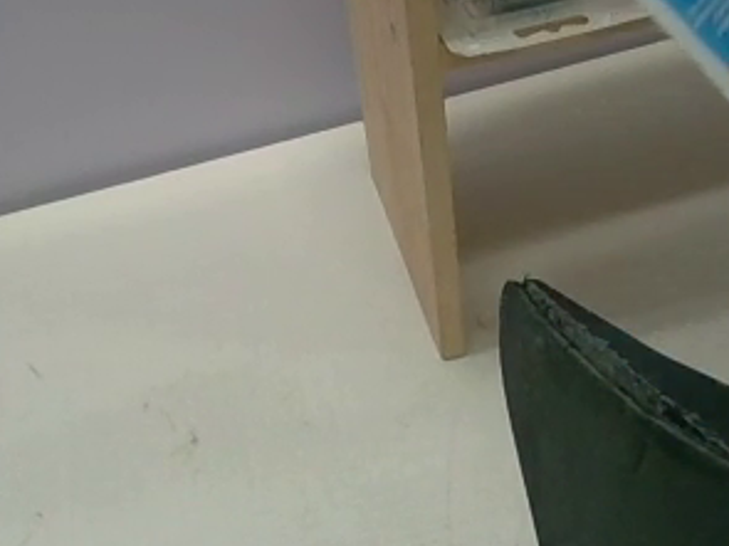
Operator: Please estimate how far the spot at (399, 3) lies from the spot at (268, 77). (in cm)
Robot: Approximately 32 centimeters.
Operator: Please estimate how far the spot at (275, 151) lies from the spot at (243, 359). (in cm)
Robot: Approximately 22 centimeters.
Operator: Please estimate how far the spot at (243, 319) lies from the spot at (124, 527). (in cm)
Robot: Approximately 16 centimeters.
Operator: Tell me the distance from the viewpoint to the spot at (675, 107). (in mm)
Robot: 761 millimeters, roughly.
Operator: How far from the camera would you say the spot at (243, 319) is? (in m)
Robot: It's 0.65 meters away.
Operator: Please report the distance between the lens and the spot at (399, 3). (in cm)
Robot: Roughly 45 centimeters from the viewpoint.
